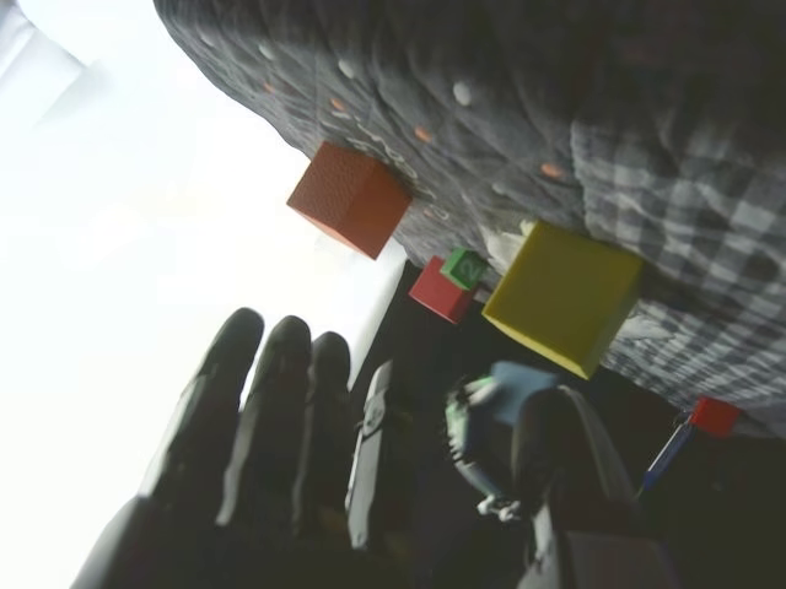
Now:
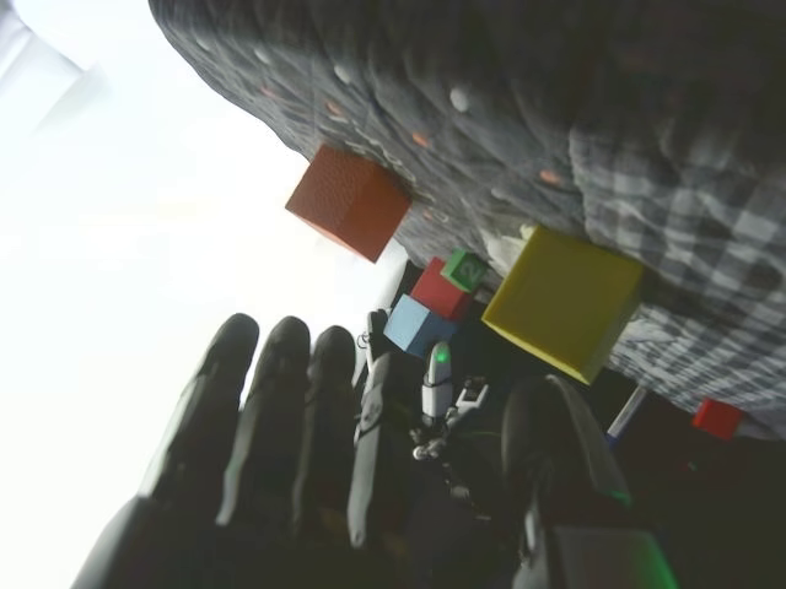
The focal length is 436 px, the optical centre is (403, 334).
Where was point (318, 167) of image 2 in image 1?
[320, 164]
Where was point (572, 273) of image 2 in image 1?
[572, 267]
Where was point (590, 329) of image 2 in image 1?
[589, 322]
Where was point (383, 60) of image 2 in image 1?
[388, 55]
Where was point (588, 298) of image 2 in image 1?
[588, 292]
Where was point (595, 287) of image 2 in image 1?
[594, 281]
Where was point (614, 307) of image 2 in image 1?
[613, 301]
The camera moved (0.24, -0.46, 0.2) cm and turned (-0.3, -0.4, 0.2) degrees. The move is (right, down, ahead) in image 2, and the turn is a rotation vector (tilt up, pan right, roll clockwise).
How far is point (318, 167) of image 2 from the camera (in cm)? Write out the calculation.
In image 1: (320, 164)
Lens distortion: small
Without the rotation = (320, 164) rotated by (0.3, 0.4, -0.2) degrees = (322, 162)
Parallax in y = 162 − 167 = -5 px, too small to triangulate
Depth ≈ 31.4 cm
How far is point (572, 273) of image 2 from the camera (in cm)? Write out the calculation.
In image 1: (572, 267)
Lens distortion: small
Without the rotation = (572, 267) rotated by (0.3, 0.4, -0.2) degrees = (575, 264)
Parallax in y = 264 − 273 = -9 px, too small to triangulate
Depth ≈ 22.0 cm
